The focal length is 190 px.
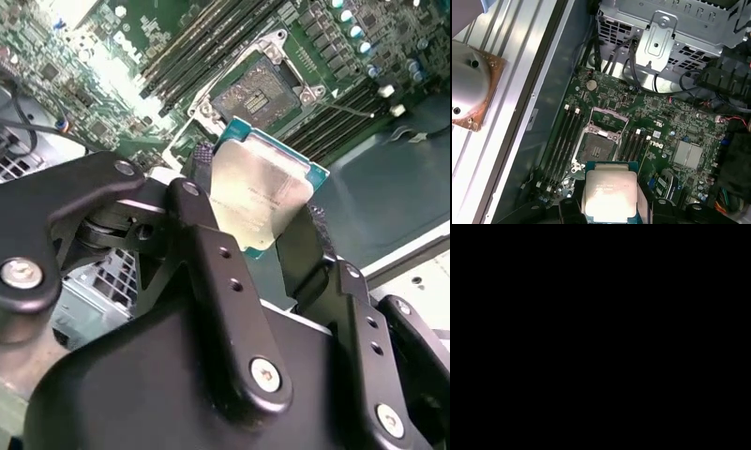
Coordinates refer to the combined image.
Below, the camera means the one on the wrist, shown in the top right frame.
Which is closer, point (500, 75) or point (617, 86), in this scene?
point (617, 86)

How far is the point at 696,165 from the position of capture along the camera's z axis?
1.081 ft

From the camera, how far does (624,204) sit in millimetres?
151

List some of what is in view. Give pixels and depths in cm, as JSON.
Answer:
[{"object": "cpu", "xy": [608, 192], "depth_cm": 15.2}, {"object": "empty socket", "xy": [600, 147], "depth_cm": 34.2}]

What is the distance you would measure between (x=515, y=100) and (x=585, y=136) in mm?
161

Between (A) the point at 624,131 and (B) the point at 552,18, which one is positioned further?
(A) the point at 624,131

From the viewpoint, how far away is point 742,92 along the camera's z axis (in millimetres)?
274

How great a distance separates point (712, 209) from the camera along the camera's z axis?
3.96 inches

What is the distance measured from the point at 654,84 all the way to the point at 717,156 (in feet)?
0.577

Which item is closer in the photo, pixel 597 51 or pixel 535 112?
pixel 535 112

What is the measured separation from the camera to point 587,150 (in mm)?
342

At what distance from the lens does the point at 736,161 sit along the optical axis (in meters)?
0.290

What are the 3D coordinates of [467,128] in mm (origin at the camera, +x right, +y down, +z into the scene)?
(-262, 28, 361)

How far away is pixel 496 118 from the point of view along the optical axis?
0.372m

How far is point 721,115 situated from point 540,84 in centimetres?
32.5

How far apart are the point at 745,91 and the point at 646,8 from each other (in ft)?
0.633

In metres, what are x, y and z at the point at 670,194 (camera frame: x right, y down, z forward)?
(0.104, 0.118, 0.271)

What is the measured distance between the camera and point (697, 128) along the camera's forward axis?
344 millimetres
